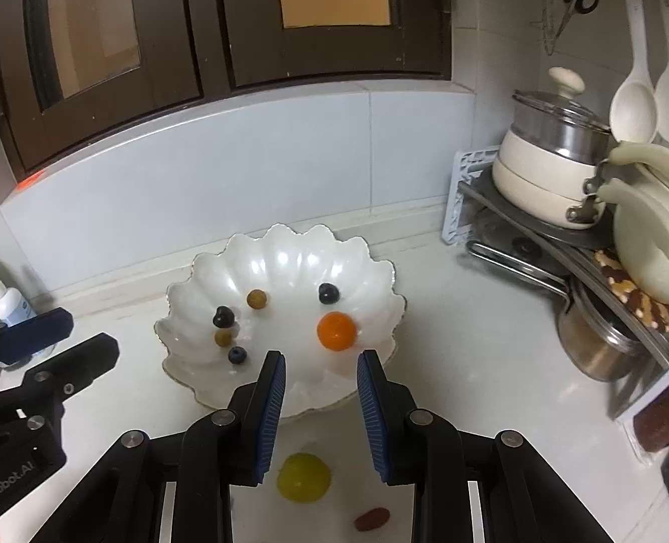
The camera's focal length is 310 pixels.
Query: How much distance separates the camera from the point at column 217, row 23? Answer in a sentence.
Result: The range from the camera to the point at column 217, row 23 is 11.5 in.
Query: what depth is the point at column 167, row 478 at
Answer in a sentence.
Result: From the viewpoint of this photo, the point at column 167, row 478 is 2.3 in away.
Query: If I'm looking through this camera, how far away is the point at column 423, row 303? Answer in a sentence.
Result: The camera depth at the point at column 423, row 303 is 16.2 in.
Query: How far is it from the point at column 178, row 150 over to the point at column 176, row 113? Answer in a sentence.
Result: The point at column 178, row 150 and the point at column 176, row 113 are 2.8 in apart.
Query: Depth of the point at column 278, row 255 from the viewer? Answer in a sentence.
Result: The distance from the camera to the point at column 278, row 255 is 17.2 in.
